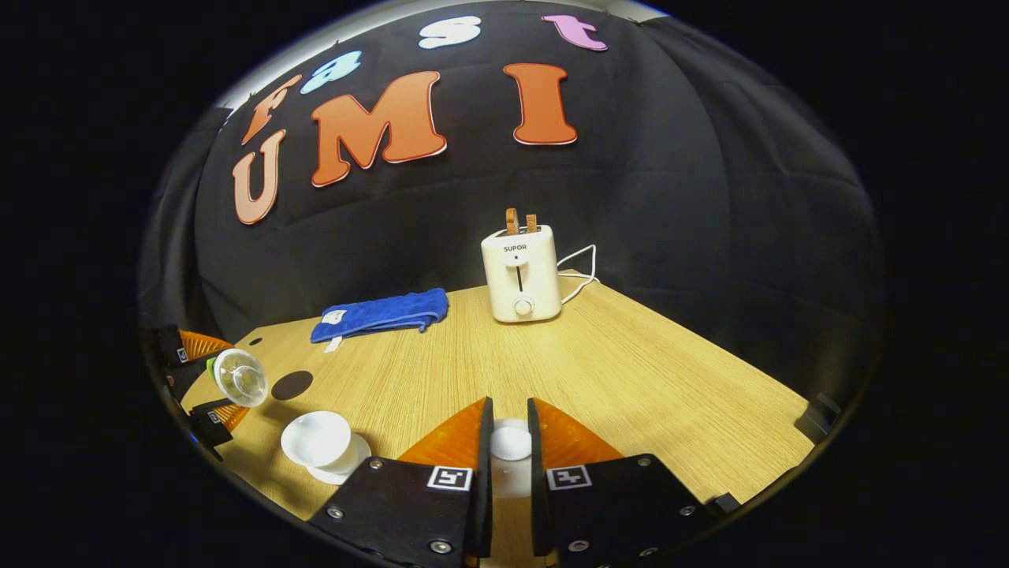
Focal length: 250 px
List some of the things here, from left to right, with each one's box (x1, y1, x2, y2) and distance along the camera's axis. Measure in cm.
blue towel: [311, 288, 448, 343], 51.8 cm
white toaster: [481, 225, 561, 323], 39.9 cm

